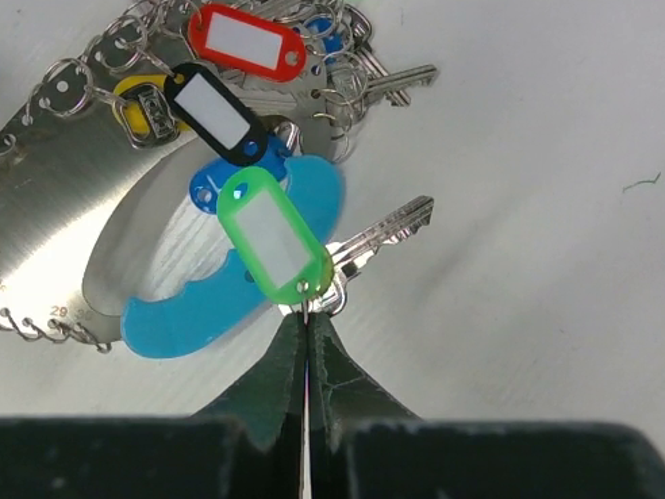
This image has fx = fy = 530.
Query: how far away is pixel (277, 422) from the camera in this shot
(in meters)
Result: About 0.074 meters
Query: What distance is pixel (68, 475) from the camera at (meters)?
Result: About 0.031 meters
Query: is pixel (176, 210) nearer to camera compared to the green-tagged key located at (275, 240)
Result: Nope
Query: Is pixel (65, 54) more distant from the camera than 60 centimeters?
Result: Nope
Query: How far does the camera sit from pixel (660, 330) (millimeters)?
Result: About 228 millimeters
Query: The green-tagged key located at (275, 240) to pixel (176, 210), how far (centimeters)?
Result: About 10.2 centimeters
